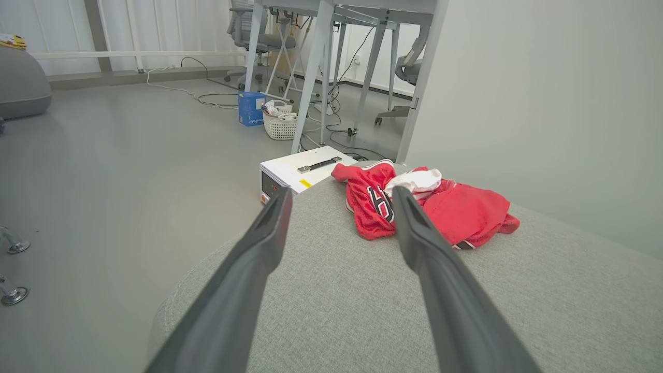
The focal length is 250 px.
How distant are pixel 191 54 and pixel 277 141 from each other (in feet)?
6.032

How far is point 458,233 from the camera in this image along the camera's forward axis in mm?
293

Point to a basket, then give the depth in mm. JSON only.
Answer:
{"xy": [279, 124], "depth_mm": 1437}

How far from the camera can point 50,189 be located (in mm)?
935

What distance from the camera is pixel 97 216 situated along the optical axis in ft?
2.781

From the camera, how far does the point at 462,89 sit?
64.9 centimetres

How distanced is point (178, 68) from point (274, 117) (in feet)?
5.893

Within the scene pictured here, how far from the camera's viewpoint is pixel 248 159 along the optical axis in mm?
1292

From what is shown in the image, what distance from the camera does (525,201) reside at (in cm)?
64.2

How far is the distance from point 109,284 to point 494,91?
43.26 inches

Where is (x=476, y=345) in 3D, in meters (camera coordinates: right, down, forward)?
(0.030, 0.034, 0.050)

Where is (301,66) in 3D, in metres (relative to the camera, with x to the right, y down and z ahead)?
(-0.350, -1.341, 3.027)

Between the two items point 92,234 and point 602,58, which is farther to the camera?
point 92,234

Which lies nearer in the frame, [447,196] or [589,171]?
[447,196]

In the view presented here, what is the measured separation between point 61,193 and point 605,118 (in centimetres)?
166.9

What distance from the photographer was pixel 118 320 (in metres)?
0.566

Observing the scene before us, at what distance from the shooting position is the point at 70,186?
963 mm

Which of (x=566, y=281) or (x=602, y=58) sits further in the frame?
(x=602, y=58)
